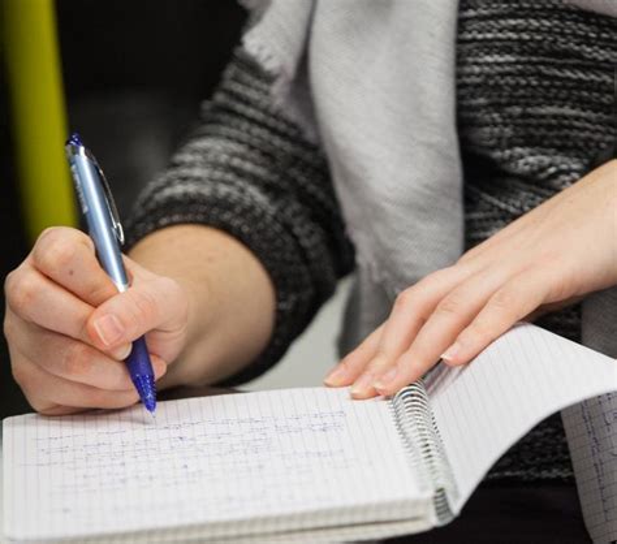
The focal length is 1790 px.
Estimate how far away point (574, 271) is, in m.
0.79
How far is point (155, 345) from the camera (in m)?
0.83
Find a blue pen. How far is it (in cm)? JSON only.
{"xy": [109, 249], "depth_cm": 80.1}
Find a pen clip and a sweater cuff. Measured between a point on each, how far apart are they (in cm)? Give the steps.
Pen clip: pixel (108, 201), depth ≈ 82.3 cm
Sweater cuff: pixel (249, 232), depth ≈ 97.2 cm
Difference across the image ≈ 6.1 cm
Depth difference = 97.2 − 82.3 = 14.9 cm
Total distance = √(difference across the image² + depth difference²) = √(6.1² + 14.9²) = 16.1 cm
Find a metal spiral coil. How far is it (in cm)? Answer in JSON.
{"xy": [425, 447], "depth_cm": 75.1}
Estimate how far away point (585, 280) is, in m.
0.80
